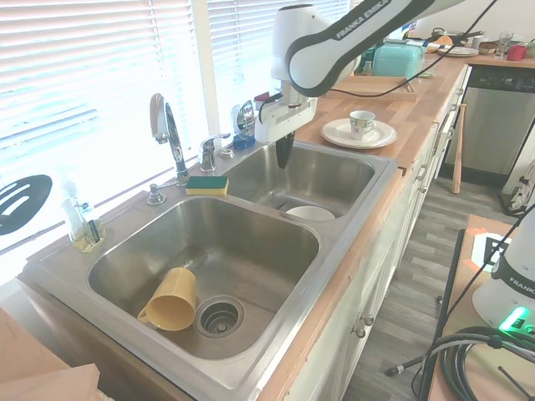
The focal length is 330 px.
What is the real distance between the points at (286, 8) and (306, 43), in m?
0.127
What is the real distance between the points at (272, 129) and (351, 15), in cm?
26.1
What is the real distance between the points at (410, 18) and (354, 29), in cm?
7.9
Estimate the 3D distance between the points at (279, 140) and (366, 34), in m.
0.318
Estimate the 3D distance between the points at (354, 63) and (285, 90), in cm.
14.4
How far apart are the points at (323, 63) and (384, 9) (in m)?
0.110
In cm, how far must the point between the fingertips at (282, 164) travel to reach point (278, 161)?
1.7
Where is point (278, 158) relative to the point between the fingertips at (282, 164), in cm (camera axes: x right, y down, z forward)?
-1.1, -1.4, -1.8
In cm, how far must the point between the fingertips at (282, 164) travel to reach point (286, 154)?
3.9
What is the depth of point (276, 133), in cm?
70.3
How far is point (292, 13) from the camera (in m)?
0.599
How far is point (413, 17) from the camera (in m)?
0.470
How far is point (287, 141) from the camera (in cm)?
77.2
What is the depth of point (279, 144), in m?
0.773
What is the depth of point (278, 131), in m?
0.708
